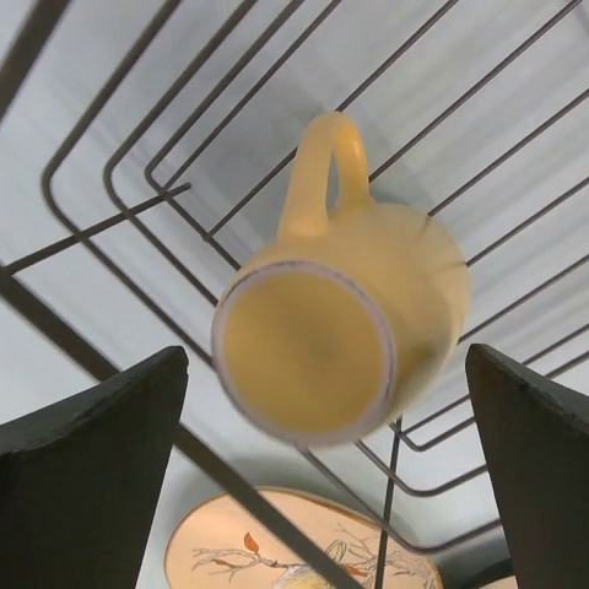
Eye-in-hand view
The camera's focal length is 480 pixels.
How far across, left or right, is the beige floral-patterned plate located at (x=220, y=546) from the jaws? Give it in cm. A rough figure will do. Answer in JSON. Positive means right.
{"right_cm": -8}

